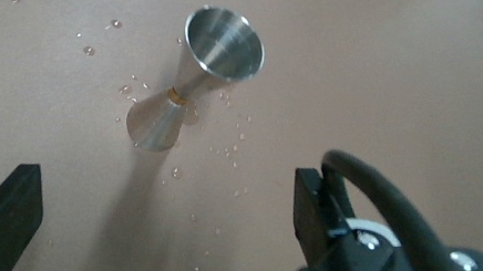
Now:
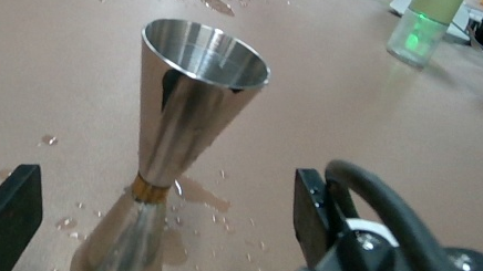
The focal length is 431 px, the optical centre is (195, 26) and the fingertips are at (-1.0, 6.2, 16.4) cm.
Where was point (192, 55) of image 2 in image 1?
[212, 51]
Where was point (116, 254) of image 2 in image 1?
[154, 125]
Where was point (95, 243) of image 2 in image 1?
[142, 111]
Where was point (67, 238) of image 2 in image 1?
[125, 99]
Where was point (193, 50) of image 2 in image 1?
[214, 46]
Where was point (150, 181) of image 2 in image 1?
[179, 94]
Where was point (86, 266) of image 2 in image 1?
[136, 123]
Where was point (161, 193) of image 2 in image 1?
[184, 101]
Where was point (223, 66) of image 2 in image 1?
[230, 59]
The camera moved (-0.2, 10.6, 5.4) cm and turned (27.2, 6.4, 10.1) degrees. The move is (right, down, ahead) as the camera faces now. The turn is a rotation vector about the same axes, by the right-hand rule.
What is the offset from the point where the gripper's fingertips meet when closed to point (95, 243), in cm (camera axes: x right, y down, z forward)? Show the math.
In image 1: (142, 111)
Lens distortion: small
Corrected for the turn = (142, 111) rotated by (-27.2, -6.4, -10.1) degrees = (113, 388)
Shift in y = 388 - 243 = 145 px
Pixels from centre = 388 - 26 = 362 px
Depth = (focal length * move down - pixels from centre * move ahead) / shift = (431 * 10.6 - 362 * 5.4) / 145 = (4568.6 - 1954.8) / 145 = 2613.8 / 145 = 18.0 cm
Right of the camera = (x - centre x) * depth / focal length = (95 - 195) * 18.0 / 431 = -4.2 cm
Down from the camera = (y - centre y) * depth / focal length = (243 - 26) * 18.0 / 431 = 9.1 cm
Offset = (right, down, depth) - fingertips = (-4.2, 9.1, 18.0) - (-1.0, 6.2, 16.4) = (-3.2, 2.9, 1.6) cm
Would the fingertips close on that exact spot? no
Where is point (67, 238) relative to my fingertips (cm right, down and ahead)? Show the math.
In image 1: (125, 99)
Lens distortion: small
Corrected for the turn = (125, 99) rotated by (-27.2, -6.4, -10.1) degrees = (90, 375)
Shift in y = 375 - 238 = 137 px
Pixels from centre = 375 - 26 = 349 px
Depth = (focal length * move down - pixels from centre * move ahead) / shift = (431 * 10.6 - 349 * 5.4) / 137 = (4568.6 - 1884.6) / 137 = 2684 / 137 = 19.6 cm
Right of the camera = (x - centre x) * depth / focal length = (67 - 195) * 19.6 / 431 = -5.8 cm
Down from the camera = (y - centre y) * depth / focal length = (238 - 26) * 19.6 / 431 = 9.6 cm
Offset = (right, down, depth) - fingertips = (-5.8, 9.6, 19.6) - (-1.0, 6.2, 16.4) = (-4.8, 3.4, 3.2) cm
Would the fingertips close on that exact spot? no
